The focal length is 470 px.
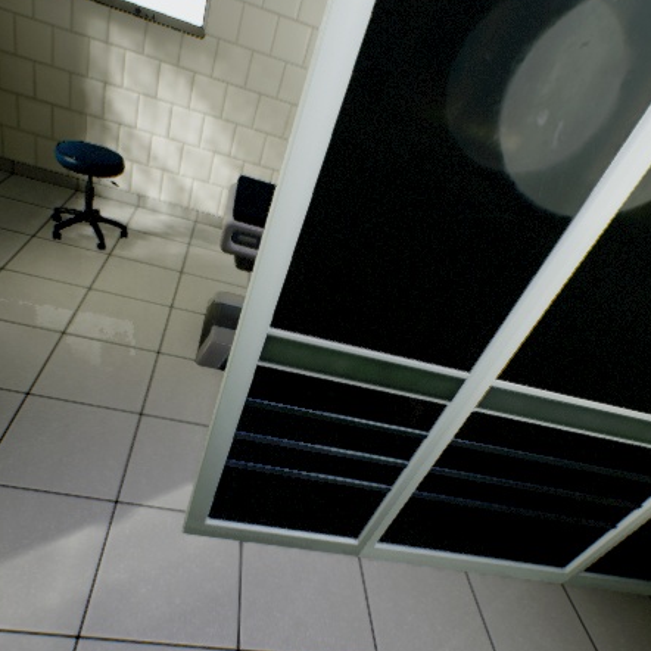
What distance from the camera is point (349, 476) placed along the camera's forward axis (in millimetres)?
1644

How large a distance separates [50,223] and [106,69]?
3.96ft

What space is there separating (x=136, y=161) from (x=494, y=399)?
3.54m

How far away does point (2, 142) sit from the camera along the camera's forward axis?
12.1 ft

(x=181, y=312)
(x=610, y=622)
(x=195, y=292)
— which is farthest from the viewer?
(x=195, y=292)

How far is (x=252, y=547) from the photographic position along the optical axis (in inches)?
68.6

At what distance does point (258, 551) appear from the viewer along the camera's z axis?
1.73 meters

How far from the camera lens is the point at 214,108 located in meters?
3.79

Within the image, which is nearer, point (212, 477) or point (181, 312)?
point (212, 477)

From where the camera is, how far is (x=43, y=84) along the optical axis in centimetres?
354

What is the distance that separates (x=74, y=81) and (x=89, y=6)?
1.60ft

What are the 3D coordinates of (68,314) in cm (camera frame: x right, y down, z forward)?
(-145, -6, 254)

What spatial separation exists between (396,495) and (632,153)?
119 centimetres

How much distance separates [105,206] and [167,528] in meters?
3.04

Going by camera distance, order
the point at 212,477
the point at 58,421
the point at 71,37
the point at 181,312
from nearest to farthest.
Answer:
the point at 212,477 < the point at 58,421 < the point at 181,312 < the point at 71,37

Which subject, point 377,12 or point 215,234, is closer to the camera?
point 377,12

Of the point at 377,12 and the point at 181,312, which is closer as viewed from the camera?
the point at 377,12

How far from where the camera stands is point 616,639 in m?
1.99

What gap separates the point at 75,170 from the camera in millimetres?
2963

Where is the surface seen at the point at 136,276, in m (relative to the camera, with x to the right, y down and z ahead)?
(-1.28, -0.32, 3.12)

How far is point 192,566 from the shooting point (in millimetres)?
1588

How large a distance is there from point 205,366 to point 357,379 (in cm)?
140

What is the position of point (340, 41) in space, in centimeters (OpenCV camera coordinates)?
(2, -51, 94)
